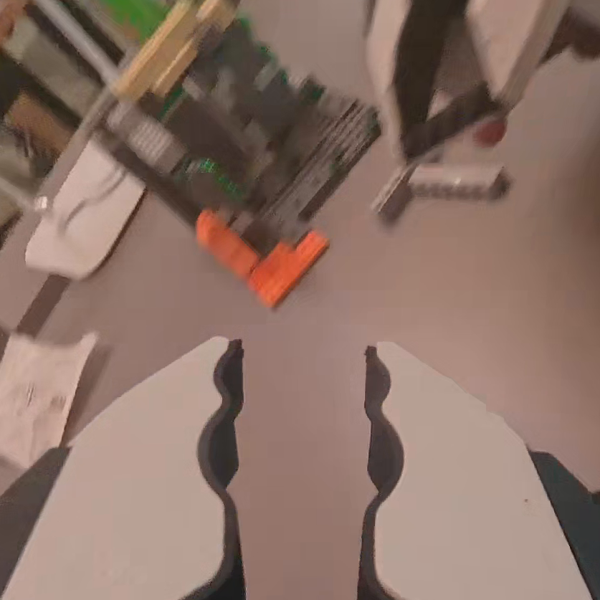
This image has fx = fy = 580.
Q1. Guess how far the brick model at (261, 140) is from the lens. (Unit: inches)
A1. 16.2 in

Q2. checking depth order, the spot at pixel (543, 13) or the spot at pixel (502, 272) nearer the camera?
A2. the spot at pixel (543, 13)

Q3. Report the depth value at the spot at pixel (136, 248). (Unit: inches)
A3. 18.5 in

Q4. camera to the spot at pixel (260, 383) distance pls
(Unit: inches)
A4. 12.1 in

Q5. Which is nearer in depth, the spot at pixel (299, 550) or the spot at pixel (108, 141)?
A5. the spot at pixel (299, 550)

Q6. Work out how far the spot at pixel (475, 509) is from the camera's viewpoint. (Unit: inches)
A6. 3.1 in

Q7. Checking: how far is the spot at pixel (475, 509) from the brick model at (261, 140) in inches?
A7. 14.2 in

